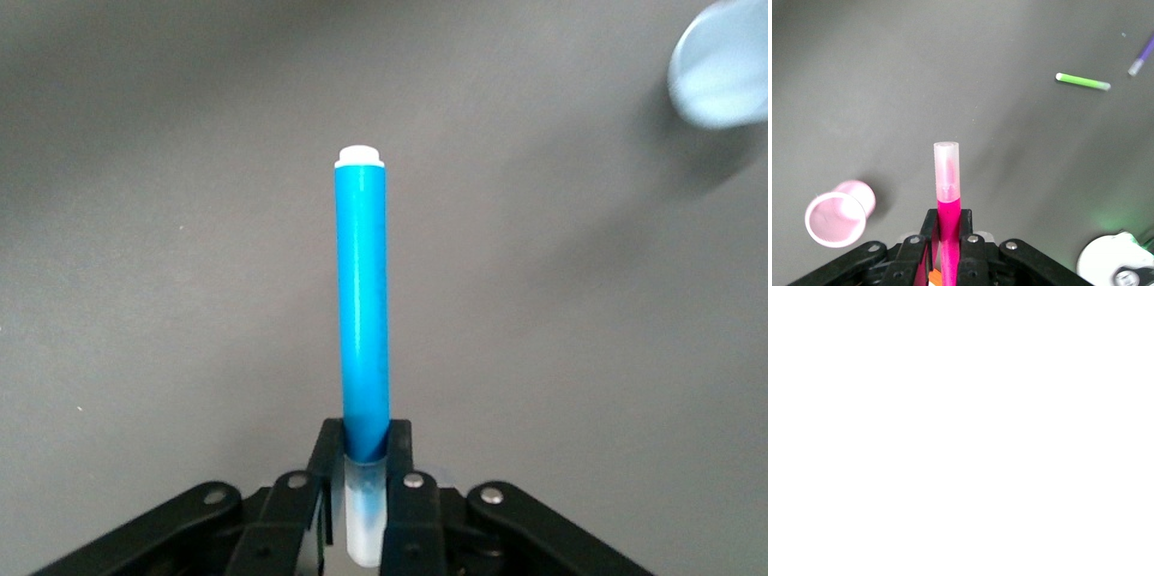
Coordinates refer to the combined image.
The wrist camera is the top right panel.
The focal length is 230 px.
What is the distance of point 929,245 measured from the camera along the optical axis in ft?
0.413

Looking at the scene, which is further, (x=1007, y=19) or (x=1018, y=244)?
(x=1007, y=19)

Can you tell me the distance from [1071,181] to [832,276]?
0.547 metres

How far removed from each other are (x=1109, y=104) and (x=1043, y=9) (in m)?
0.263

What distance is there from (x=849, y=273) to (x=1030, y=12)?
0.550 metres

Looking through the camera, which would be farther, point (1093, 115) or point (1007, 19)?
point (1093, 115)

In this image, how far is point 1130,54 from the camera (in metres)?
0.536

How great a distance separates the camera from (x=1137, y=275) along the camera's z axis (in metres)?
0.468

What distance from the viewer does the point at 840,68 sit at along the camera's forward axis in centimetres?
43.9

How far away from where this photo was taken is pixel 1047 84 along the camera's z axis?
1.675ft

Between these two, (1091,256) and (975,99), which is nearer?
(975,99)

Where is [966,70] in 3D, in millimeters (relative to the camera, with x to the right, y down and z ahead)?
(3, -154, 479)

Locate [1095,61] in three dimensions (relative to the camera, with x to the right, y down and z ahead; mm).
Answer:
(299, -192, 524)

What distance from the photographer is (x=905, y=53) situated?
1.495ft

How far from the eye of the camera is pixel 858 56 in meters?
0.442

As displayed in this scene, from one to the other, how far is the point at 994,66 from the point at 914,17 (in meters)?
0.187

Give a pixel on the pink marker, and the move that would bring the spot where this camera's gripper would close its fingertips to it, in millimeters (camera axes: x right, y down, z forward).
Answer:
(948, 179), offset (0, -41, -22)

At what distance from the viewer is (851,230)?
1.335 ft
